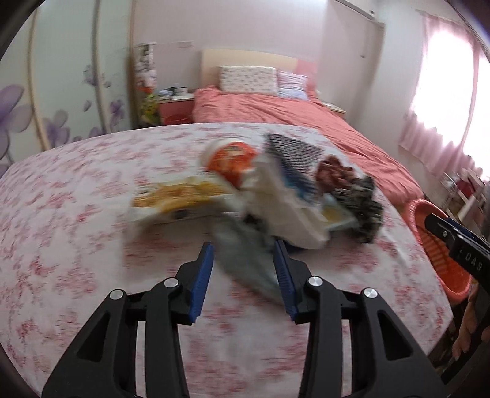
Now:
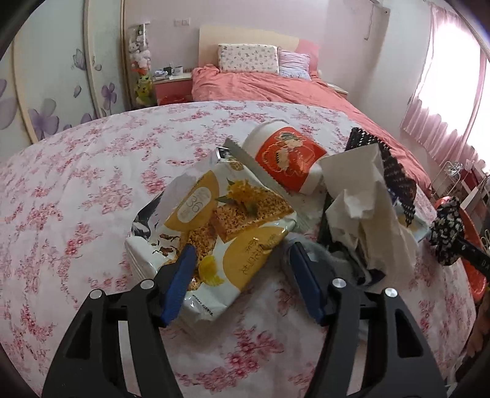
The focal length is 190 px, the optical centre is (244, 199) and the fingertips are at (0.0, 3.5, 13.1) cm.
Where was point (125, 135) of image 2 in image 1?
[126, 149]
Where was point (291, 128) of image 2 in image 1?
[240, 142]
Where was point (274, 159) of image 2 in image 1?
[220, 165]
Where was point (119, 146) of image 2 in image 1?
[120, 156]
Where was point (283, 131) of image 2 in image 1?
[232, 145]
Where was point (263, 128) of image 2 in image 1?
[215, 145]
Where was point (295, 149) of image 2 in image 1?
[235, 157]
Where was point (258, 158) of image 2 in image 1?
[211, 164]
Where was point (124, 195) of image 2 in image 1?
[122, 187]
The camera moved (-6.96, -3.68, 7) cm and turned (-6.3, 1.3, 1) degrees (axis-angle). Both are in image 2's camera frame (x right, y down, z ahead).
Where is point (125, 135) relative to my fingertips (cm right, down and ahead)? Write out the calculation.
Same point in image 1: (126, 149)
Lens distortion: too large to triangulate
Depth ≈ 24.6 cm
Right of the camera ≈ -18.9 cm
Down from the camera ≈ -10.2 cm
Offset = (right, down, depth) - fingertips = (-18.9, -10.2, 24.6) - (0.0, 3.5, 13.1) = (-18.9, -13.7, 11.5) cm
Between the fingers? no
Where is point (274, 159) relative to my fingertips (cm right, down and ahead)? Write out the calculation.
Same point in image 1: (220, 165)
Lens distortion: small
Without the rotation = (220, 165) rotated by (6.3, -1.3, -1) degrees = (214, 143)
Shift in x = 214 - 274 = -60 px
Pixels from centre = 214 - 244 = -30 px
Depth = (focal length * move right - pixels from centre * move ahead) / shift = (190 * (-6.96) - (-30) * 7) / (-60) = (-1322.4 - (-210)) / (-60) = -1112.4 / (-60) = 18.5 cm
Right of the camera ≈ 3.1 cm
Down from the camera ≈ -4.0 cm
Offset = (right, down, depth) - fingertips = (3.1, -4.0, 18.5) - (0.0, 3.5, 13.1) = (3.1, -7.5, 5.4) cm
Between the fingers? no
